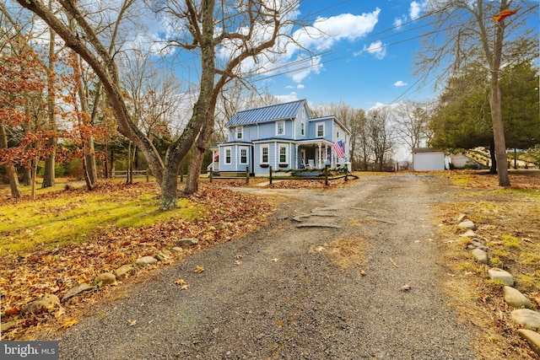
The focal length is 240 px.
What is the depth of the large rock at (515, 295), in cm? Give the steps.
Edge pixels: (502, 289), (532, 307)
True size: about 39.7 cm
Apparent size = sqrt((532 - 502)^2 + (307 - 289)^2) = 35 px
Distance = focal length * true size / apparent size = 240 * 39.7 / 35 = 272.2 cm
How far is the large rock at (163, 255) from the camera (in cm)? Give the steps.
Edge pixels: (154, 255), (170, 255)
True size: about 32.4 cm
Apparent size = 170 - 154 = 16 px
Distance = focal length * true size / apparent size = 240 * 32.4 / 16 = 486.0 cm
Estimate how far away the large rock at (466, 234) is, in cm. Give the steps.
Edge pixels: (459, 235), (476, 235)
True size: about 34.4 cm
Apparent size = 476 - 459 = 17 px
Distance = focal length * true size / apparent size = 240 * 34.4 / 17 = 485.6 cm
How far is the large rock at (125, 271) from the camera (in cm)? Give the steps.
Edge pixels: (115, 275), (132, 265)
True size: about 33.9 cm
Apparent size = sqrt((132 - 115)^2 + (275 - 265)^2) = 20 px
Distance = focal length * true size / apparent size = 240 * 33.9 / 20 = 406.8 cm
